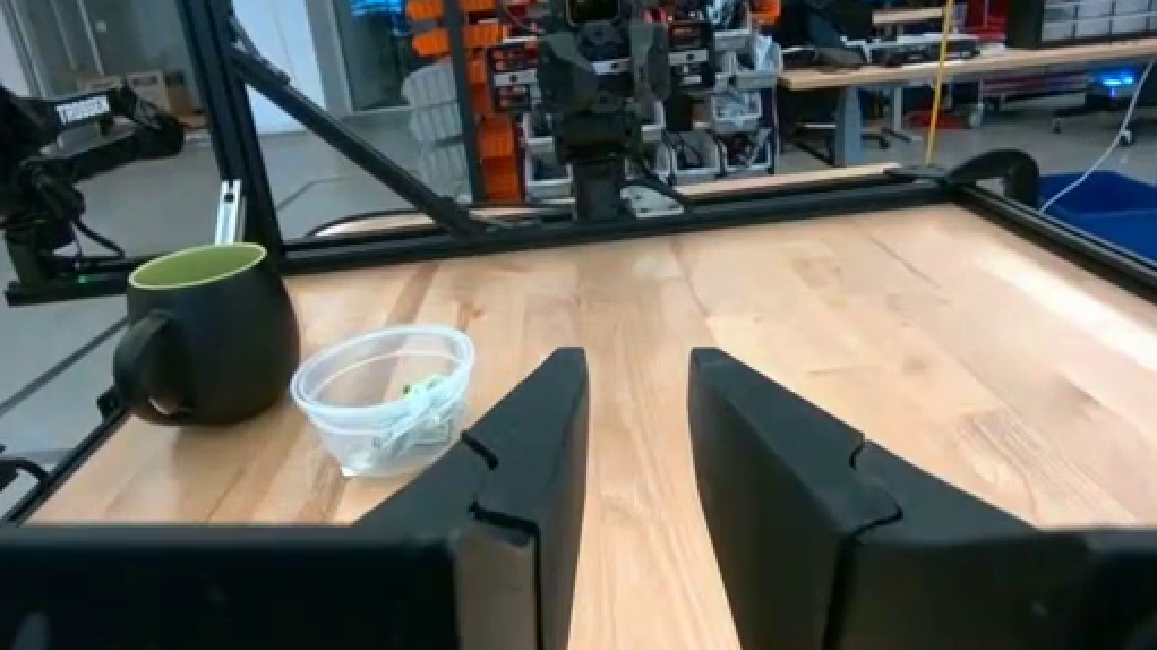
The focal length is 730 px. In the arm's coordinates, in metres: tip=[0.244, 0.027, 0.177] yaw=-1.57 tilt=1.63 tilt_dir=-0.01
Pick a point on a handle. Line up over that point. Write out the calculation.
Handle: at (139, 358)
Spot straight below the gripper: below the image
Error right in the image ≈ -0.270 m
Error up in the image ≈ 0.278 m
Image right, in the arm's axes = (cos(yaw), sin(yaw)) = (cos(-1.57), sin(-1.57)) = (0.001, -1.000)
Image up, in the arm's axes = (-sin(yaw), cos(yaw)) = (1.000, 0.001)
Move = error right × image right + error up × image up = -0.270 × (0.001, -1.000) + 0.278 × (1.000, 0.001) = (0.278, 0.270) m
New position = tip + move = (0.244, 0.027) + (0.278, 0.270) = (0.522, 0.297) m
Distance to move = √(0.278² + 0.270²) = 0.388 m
Lined up before moving (within 0.02 m)? 0.388 ≥ 0.02, so no
